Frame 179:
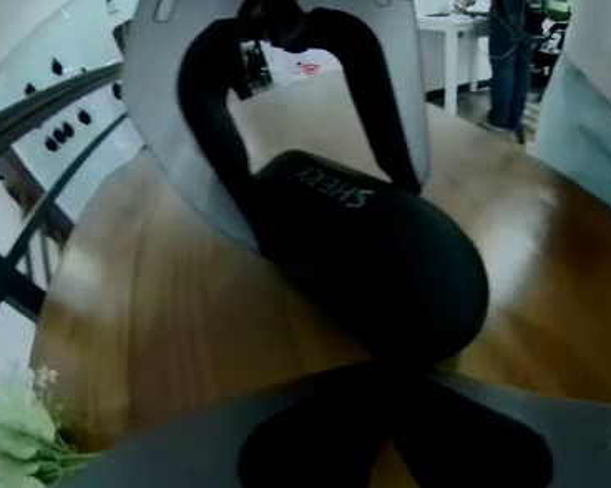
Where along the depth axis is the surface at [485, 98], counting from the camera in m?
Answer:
1.936 meters
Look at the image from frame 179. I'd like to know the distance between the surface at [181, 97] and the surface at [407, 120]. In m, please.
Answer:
0.102 meters
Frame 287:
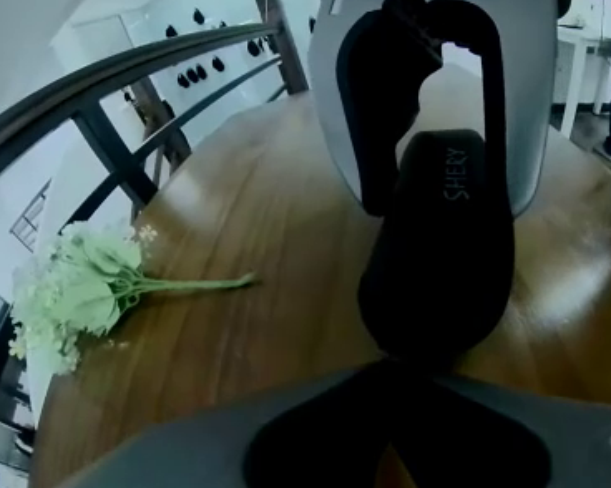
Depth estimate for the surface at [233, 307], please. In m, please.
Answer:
0.183 meters
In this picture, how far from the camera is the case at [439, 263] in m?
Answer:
0.081 meters
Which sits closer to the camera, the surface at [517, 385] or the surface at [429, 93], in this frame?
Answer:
the surface at [517, 385]
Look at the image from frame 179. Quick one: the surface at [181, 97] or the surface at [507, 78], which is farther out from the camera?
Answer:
the surface at [507, 78]
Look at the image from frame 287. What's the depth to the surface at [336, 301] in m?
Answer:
0.150 meters
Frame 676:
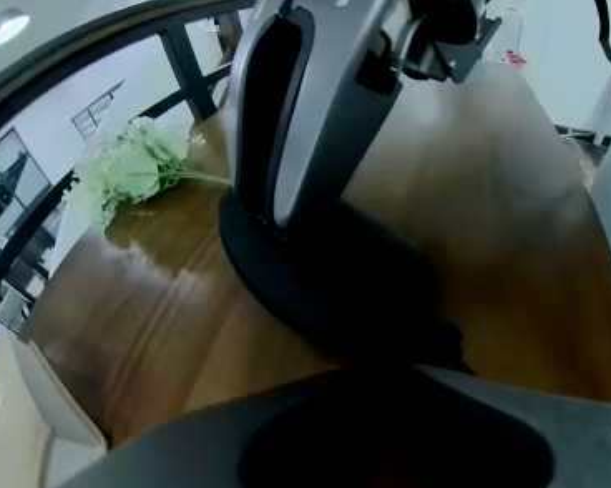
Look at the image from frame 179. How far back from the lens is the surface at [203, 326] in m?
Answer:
0.165 meters
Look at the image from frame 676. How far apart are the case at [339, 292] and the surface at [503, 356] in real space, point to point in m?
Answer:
0.090 meters
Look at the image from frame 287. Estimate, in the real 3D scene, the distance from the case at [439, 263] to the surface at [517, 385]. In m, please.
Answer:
0.072 meters
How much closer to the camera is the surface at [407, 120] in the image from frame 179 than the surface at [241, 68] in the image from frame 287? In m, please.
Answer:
3.268 meters
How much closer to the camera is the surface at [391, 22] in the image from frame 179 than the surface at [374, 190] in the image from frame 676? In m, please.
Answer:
0.109 meters
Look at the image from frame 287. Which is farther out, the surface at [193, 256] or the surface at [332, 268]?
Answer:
the surface at [193, 256]
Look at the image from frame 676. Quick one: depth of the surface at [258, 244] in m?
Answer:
0.129 meters
